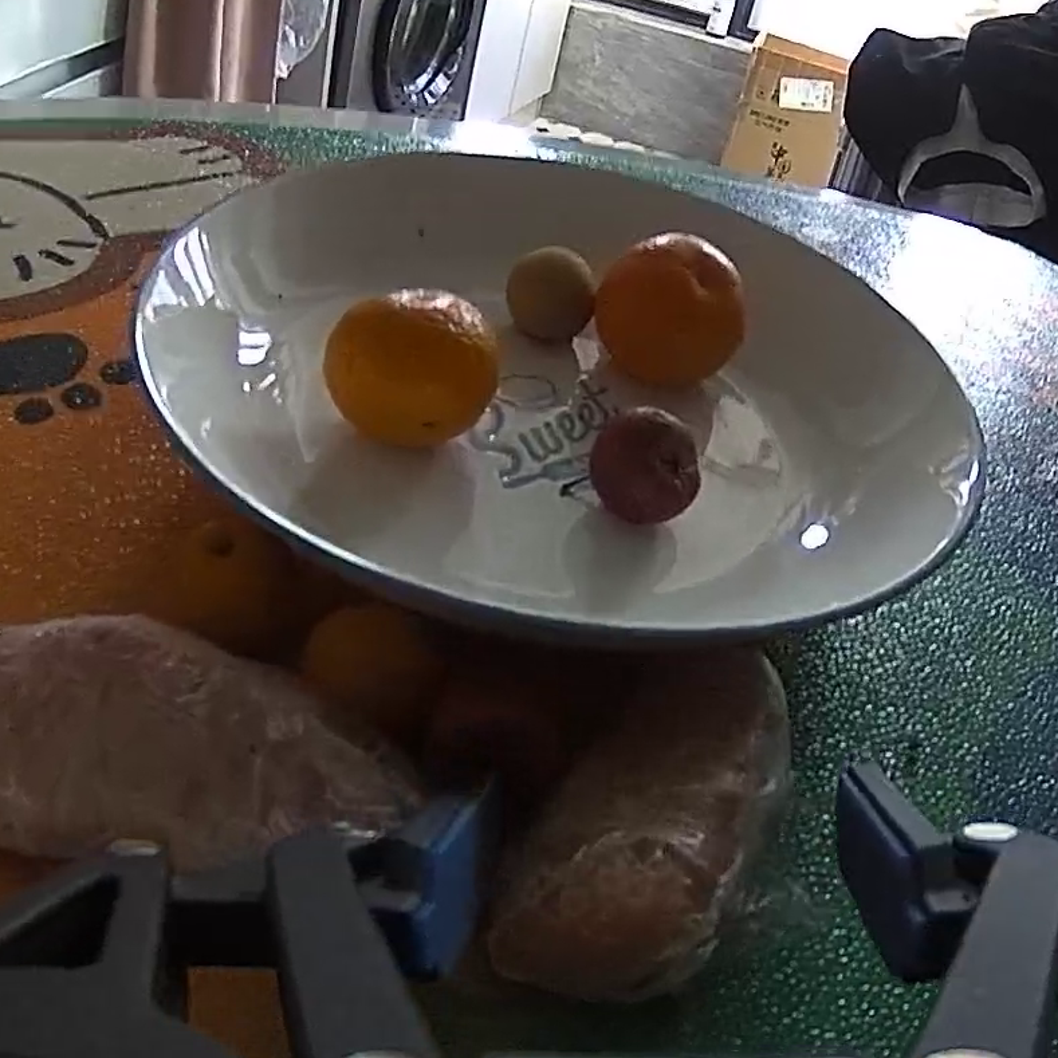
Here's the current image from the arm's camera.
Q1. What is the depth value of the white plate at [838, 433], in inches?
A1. 10.3 inches

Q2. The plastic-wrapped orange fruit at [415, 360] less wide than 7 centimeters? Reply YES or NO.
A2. YES

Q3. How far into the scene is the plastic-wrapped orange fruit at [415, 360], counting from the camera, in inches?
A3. 8.3 inches

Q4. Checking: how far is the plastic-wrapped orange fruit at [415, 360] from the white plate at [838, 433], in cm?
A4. 11.4 centimeters

